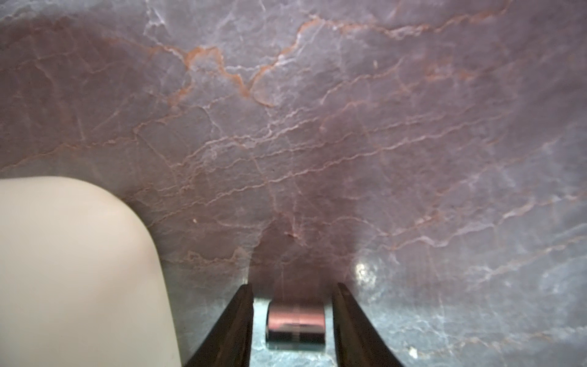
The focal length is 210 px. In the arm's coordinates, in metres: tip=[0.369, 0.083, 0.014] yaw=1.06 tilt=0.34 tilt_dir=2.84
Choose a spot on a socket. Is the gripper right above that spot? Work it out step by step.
Socket: at (296, 323)
Going straight down, the gripper lands at: (291, 297)
Error right in the picture ~ 0.003 m
Error up in the picture ~ -0.004 m
Picture right, in the arm's axes = (cos(yaw), sin(yaw)) = (cos(1.06), sin(1.06)) = (0.489, 0.872)
Picture up, in the arm's axes = (-sin(yaw), cos(yaw)) = (-0.872, 0.489)
Move = error right * picture right + error up * picture up = 0.003 * (0.489, 0.872) + (-0.004) * (-0.872, 0.489) = (0.005, 0.001) m
Target = tip + move = (0.369, 0.083) + (0.005, 0.001) = (0.374, 0.084) m
Distance to move = sqrt(0.005**2 + 0.001**2) = 0.005 m
Lined up (within 0.02 m)? 0.005 < 0.02, so yes
